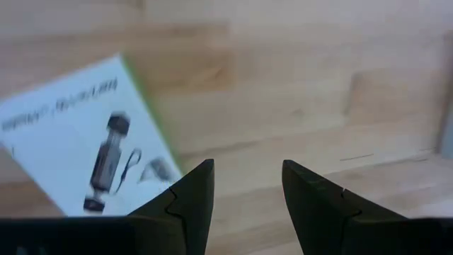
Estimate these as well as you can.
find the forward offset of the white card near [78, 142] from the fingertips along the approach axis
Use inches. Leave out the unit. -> 1.5
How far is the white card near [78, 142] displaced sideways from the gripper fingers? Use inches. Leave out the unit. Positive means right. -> -4.2
